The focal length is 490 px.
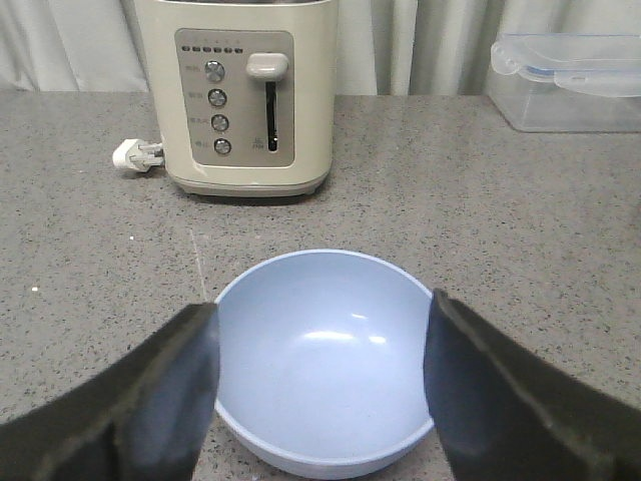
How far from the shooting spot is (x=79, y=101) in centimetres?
61.0

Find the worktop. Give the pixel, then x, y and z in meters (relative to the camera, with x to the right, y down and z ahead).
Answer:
(521, 220), at (0.175, 0.002, 0.432)

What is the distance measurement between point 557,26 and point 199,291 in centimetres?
55.7

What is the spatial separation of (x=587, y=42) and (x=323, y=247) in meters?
0.44

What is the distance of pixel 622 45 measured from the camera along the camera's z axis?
0.60m

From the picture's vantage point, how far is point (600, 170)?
1.651ft

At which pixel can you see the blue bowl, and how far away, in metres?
(326,361), 0.307 metres

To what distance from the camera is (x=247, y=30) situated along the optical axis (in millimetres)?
343

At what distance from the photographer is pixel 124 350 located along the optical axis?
315mm

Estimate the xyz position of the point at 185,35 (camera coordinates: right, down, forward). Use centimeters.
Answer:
(-9.5, -12.8, 34.6)

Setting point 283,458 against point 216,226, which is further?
point 216,226

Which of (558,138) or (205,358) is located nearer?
(205,358)

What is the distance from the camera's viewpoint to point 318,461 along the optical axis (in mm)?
207

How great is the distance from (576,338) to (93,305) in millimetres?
329

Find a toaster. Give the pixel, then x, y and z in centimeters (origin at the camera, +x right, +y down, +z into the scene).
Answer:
(238,95), at (-6.2, -9.2, 37.1)

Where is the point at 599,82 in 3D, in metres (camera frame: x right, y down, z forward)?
(0.291, -0.142, 0.518)

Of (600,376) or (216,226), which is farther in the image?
(216,226)

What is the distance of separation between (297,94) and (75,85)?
0.40 meters

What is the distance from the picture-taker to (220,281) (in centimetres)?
36.6

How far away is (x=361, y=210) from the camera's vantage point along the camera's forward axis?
44.0cm
